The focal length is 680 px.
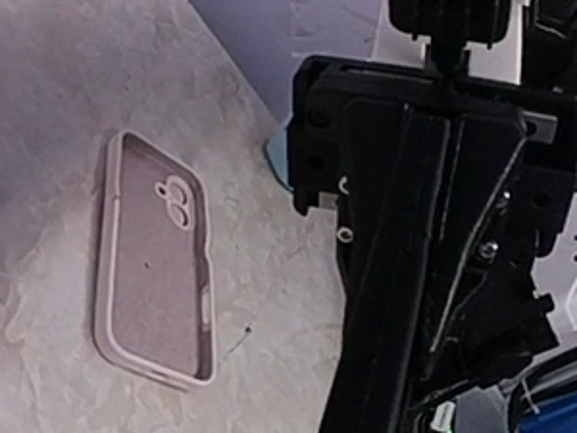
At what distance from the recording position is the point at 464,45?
0.672 feet

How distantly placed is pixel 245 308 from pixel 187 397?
9.7 cm

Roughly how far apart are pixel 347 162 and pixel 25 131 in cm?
21.2

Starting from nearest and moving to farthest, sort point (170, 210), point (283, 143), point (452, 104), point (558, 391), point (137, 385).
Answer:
point (452, 104) < point (137, 385) < point (170, 210) < point (283, 143) < point (558, 391)

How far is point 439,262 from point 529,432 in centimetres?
67.7

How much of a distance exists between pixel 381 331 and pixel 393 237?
30 mm

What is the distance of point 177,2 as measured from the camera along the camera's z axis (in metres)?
0.566

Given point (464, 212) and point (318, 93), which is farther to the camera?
point (318, 93)

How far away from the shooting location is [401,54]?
0.224m

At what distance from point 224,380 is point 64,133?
0.548 ft

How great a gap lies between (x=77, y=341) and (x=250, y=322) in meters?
0.149

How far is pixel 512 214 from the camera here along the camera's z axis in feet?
0.742

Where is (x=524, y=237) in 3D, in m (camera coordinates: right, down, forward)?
(0.083, 0.007, 0.230)

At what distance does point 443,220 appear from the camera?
0.181m

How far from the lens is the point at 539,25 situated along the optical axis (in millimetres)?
261

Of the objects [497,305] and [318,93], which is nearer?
[318,93]

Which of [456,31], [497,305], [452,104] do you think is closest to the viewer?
[456,31]

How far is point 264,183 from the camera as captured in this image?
0.543 m

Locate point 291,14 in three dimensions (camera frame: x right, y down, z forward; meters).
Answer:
(0.002, -0.199, 0.652)

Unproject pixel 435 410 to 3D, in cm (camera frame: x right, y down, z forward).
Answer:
(13.3, 17.6, 59.1)

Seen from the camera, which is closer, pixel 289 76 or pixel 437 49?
pixel 437 49

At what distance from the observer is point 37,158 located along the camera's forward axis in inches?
13.36

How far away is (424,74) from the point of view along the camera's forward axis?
22.1cm
